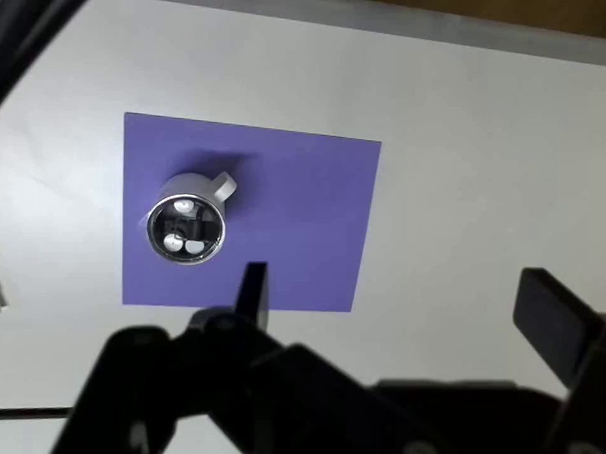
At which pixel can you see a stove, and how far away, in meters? can't see any stove
Length of the straight line joining the flat purple sheet at <299, 221> and pixel <199, 241>? 0.161 m
Is it more than 0.3 m from the camera to the looped side handle? Write 1 for yes and 0 for no. 1
